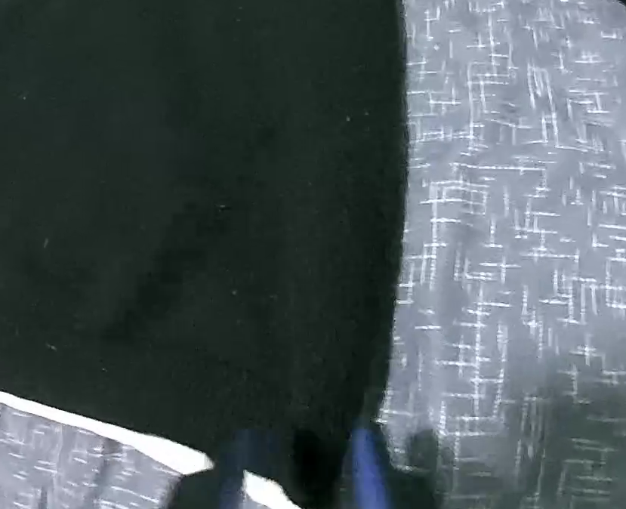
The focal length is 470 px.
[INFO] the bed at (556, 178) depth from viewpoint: 16.4cm
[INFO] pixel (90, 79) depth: 24.8cm
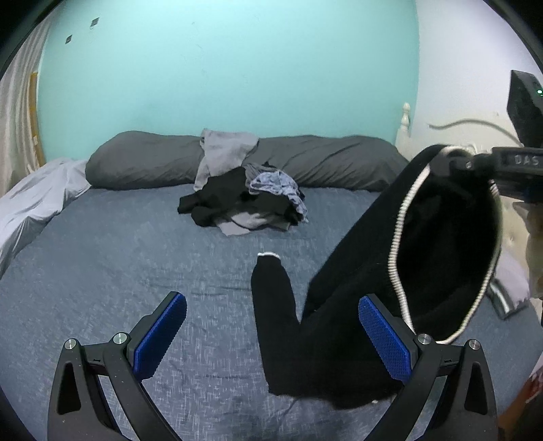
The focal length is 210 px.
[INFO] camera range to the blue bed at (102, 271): 40.2cm
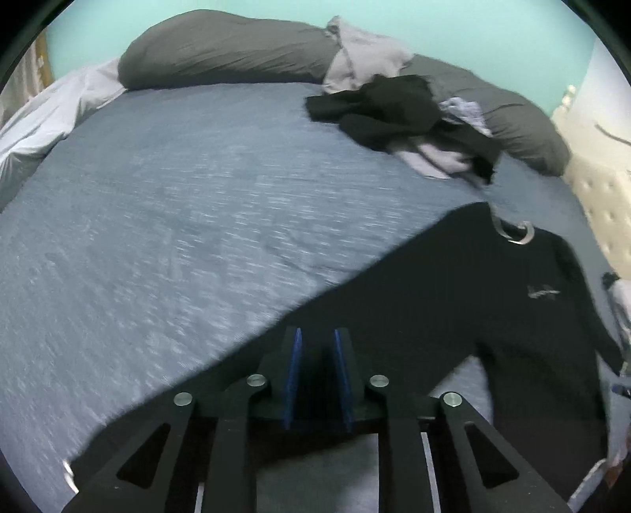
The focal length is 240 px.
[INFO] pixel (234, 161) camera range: 29.5cm
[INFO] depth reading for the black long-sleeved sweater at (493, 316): 21.4cm
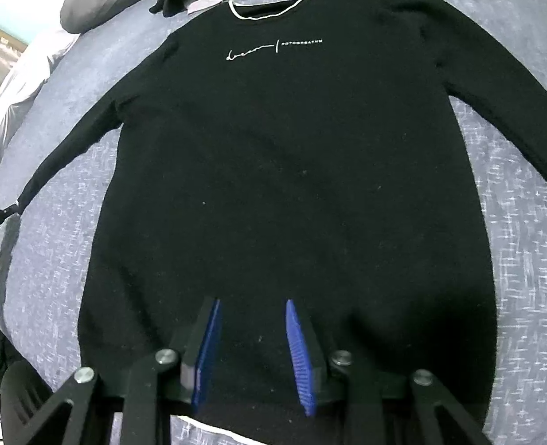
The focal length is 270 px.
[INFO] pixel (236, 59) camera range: 30.7cm
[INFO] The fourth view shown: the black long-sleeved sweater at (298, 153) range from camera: 23.3cm
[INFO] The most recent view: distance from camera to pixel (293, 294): 19.4cm
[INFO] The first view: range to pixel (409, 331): 15.9cm
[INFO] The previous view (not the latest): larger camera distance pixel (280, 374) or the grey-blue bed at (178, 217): the grey-blue bed at (178, 217)
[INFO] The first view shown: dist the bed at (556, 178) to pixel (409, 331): 8.5cm
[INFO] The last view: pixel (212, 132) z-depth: 27.2cm
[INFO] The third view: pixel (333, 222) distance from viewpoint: 26.1cm
